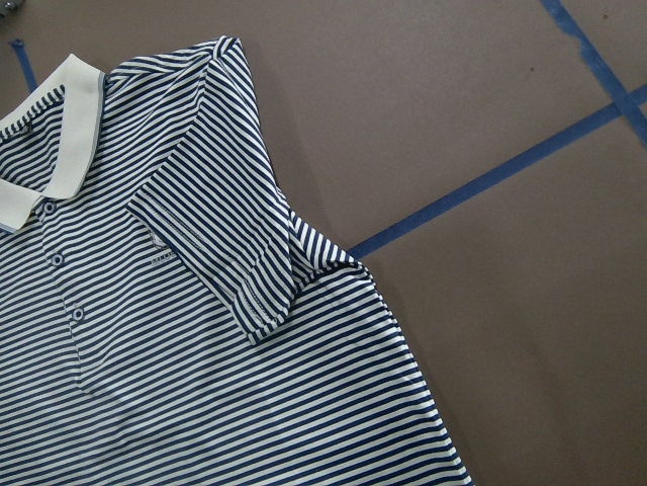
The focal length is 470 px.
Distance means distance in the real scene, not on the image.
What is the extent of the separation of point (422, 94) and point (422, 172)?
5.8 centimetres

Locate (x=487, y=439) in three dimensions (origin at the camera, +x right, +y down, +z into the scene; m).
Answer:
(0.102, 0.124, 0.292)

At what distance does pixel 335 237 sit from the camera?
34.0cm

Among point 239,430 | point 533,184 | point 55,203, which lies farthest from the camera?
point 55,203

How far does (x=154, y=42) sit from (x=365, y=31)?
0.623 feet

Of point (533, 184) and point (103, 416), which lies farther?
point (103, 416)

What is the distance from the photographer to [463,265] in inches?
12.25

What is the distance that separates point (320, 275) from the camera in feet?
1.085

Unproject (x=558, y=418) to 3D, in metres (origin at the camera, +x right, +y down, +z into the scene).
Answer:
(0.142, 0.108, 0.283)

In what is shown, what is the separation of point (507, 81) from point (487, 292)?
0.145 m

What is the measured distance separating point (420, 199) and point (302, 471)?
0.202 m

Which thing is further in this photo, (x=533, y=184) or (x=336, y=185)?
(x=336, y=185)

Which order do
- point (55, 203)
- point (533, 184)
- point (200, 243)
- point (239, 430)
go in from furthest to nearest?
point (55, 203)
point (200, 243)
point (239, 430)
point (533, 184)

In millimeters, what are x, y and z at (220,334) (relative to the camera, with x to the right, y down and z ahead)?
(-78, 70, 350)

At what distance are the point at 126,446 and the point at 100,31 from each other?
36.0cm

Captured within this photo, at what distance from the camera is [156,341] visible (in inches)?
14.34

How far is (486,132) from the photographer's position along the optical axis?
319mm

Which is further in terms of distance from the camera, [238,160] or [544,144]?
[238,160]

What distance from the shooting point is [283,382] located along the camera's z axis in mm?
330

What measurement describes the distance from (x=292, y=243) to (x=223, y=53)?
0.165 metres

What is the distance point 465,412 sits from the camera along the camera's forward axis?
11.73 inches

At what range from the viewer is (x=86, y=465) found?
14.38 inches

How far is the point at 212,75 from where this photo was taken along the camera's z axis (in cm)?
36.8
